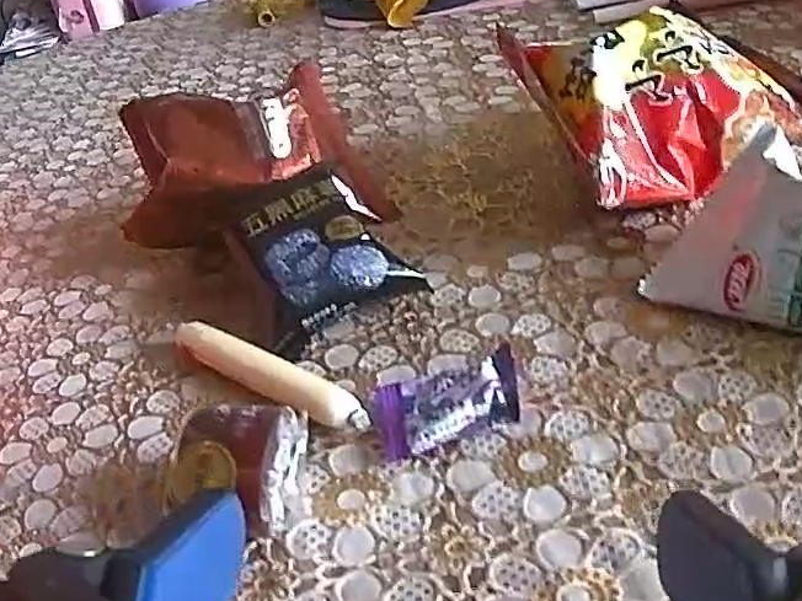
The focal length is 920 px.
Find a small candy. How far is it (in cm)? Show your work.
Pixel: (445, 402)
Opposite edges: (374, 430), (519, 383)
Apparent span = sqrt((519 - 374)**2 + (430 - 383)**2) = 152 px
Real span ~ 4.1 cm
Distance from the camera = focal length * real span / apparent span = 920 * 4.1 / 152 = 24.8 cm
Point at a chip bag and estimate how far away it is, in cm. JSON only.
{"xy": [658, 113], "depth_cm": 30.2}
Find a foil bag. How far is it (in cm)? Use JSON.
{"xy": [215, 150], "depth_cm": 31.6}
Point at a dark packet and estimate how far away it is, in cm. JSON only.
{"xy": [320, 261], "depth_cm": 28.0}
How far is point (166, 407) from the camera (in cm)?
26.9
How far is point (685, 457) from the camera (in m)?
0.219
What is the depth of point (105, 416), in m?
0.270
